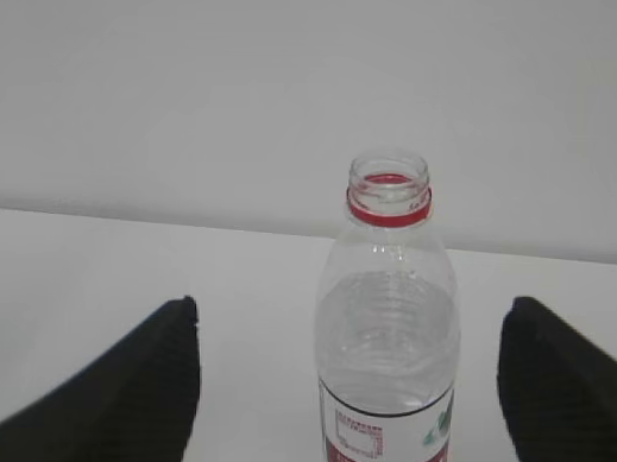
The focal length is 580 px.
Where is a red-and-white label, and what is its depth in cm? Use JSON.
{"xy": [384, 459], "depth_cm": 25.1}
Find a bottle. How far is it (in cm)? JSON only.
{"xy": [386, 324], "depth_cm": 22.3}
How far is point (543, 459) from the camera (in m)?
0.096
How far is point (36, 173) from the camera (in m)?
0.574
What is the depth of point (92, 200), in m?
0.581
